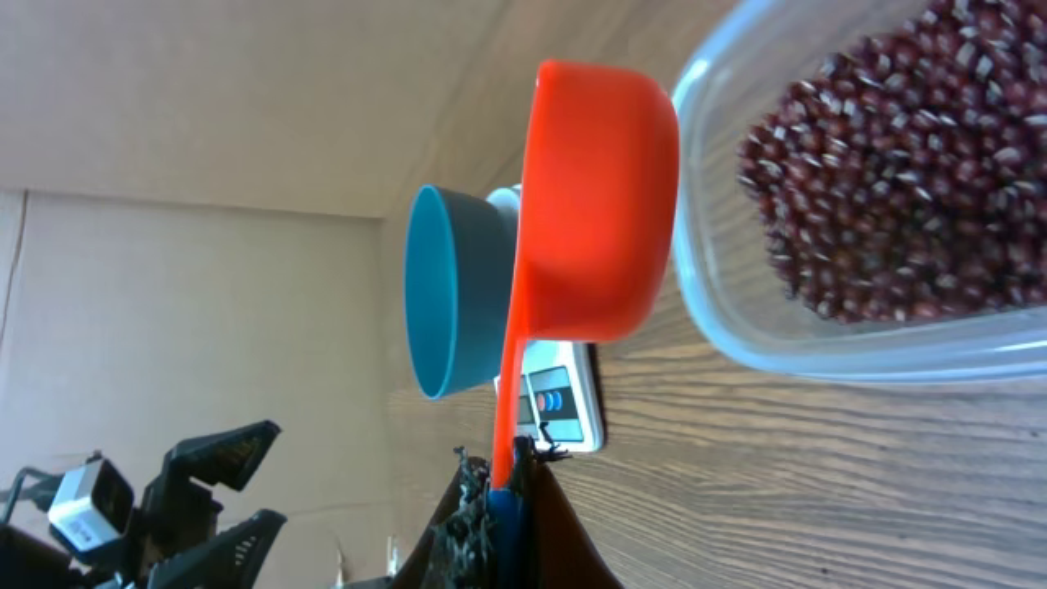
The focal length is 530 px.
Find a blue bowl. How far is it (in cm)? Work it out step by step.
Position in the image: (460, 260)
Endpoints: (444, 396), (466, 194)
Apparent size = sqrt((466 - 444)**2 + (396 - 194)**2) = 203 px
Real size ~ 14.3 cm
Depth = focal length * real size / apparent size = 530 * 14.3 / 203 = 37.3 cm
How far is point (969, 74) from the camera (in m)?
0.149
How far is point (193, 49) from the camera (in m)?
0.596
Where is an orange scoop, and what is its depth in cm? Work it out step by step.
Position in the image: (601, 161)
Endpoints: (515, 273), (656, 289)
Apparent size = sqrt((656 - 515)**2 + (289 - 273)**2) = 142 px
Real size ~ 2.8 cm
Depth = focal length * real size / apparent size = 530 * 2.8 / 142 = 10.5 cm
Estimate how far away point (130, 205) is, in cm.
101.9
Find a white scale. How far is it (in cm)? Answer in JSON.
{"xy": [558, 385], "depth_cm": 39.3}
